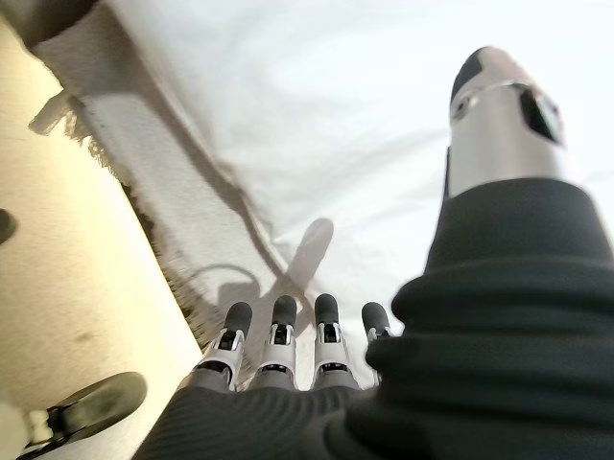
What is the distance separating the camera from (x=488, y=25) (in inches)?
7.60

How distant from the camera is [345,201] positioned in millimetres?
201

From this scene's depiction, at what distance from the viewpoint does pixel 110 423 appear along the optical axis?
0.397 metres

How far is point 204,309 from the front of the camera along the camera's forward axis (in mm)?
297

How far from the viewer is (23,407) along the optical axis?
0.377 metres

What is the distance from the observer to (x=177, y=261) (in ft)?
1.017

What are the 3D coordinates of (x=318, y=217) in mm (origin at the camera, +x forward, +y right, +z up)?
(211, 8, 12)

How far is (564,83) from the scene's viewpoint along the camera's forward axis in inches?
7.56

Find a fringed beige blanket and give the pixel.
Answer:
[125, 172]

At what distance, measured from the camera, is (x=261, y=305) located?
0.865ft
